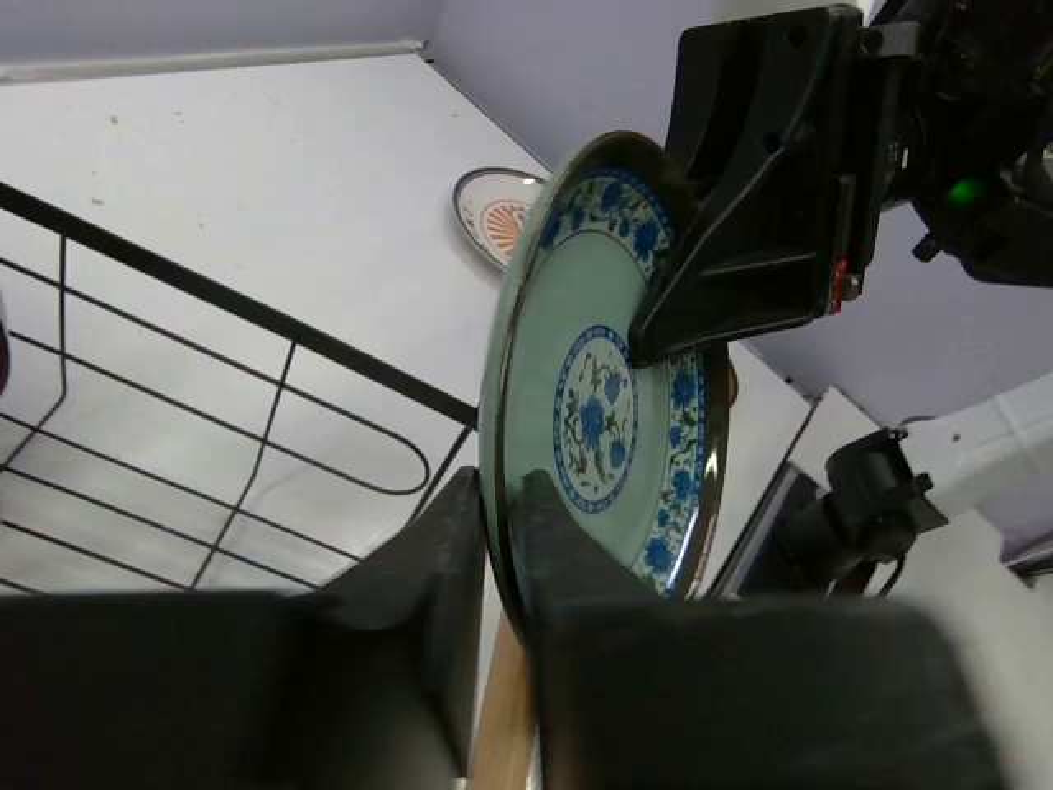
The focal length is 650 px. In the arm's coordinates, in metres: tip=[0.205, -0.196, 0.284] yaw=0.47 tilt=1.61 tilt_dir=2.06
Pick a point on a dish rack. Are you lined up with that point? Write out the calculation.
Dish rack: pixel (86, 476)
Where the gripper would land, going straight down: (506, 474)
Offset right in the picture ≈ -0.154 m
Offset up in the picture ≈ 0.125 m
Picture right, in the arm's axes = (cos(yaw), sin(yaw)) = (cos(0.47), sin(0.47)) = (0.892, 0.453)
Picture up, in the arm's axes = (-sin(yaw), cos(yaw)) = (-0.453, 0.892)
Move = offset right · picture right + offset up · picture up = -0.154 · (0.892, 0.453) + 0.125 · (-0.453, 0.892) = (-0.194, 0.042) m
New position = tip + move = (0.205, -0.196) + (-0.194, 0.042) = (0.011, -0.154) m
Distance to move = √((-0.194)² + 0.042²) = 0.198 m
Lined up (within 0.02 m)? 0.198 ≥ 0.02, so no
